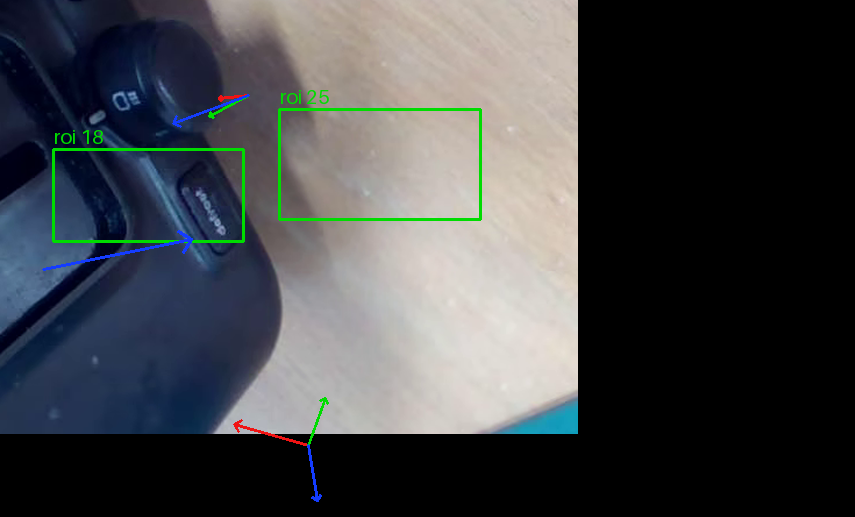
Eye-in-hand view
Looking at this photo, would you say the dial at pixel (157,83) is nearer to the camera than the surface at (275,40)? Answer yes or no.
Yes
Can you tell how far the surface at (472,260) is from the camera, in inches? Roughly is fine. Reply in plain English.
Looking through the camera, the surface at (472,260) is about 13 inches away.
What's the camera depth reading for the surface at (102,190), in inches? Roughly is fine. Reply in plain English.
Looking through the camera, the surface at (102,190) is about 10 inches away.
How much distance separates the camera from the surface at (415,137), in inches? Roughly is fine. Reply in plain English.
The distance between the lens and the surface at (415,137) is 12 inches.
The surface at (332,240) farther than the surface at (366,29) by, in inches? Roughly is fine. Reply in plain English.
The depth of the surface at (332,240) exceeds that of the surface at (366,29) by 2 inches.
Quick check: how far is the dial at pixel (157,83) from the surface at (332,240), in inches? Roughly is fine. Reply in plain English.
The straight-line distance between the dial at pixel (157,83) and the surface at (332,240) is 5 inches.
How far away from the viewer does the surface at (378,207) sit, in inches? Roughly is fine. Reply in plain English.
Seen from the camera, the surface at (378,207) lies at a depth of 13 inches.
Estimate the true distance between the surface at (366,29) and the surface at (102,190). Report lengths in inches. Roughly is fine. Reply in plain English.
The surface at (366,29) and the surface at (102,190) sit about 4 inches from each other.
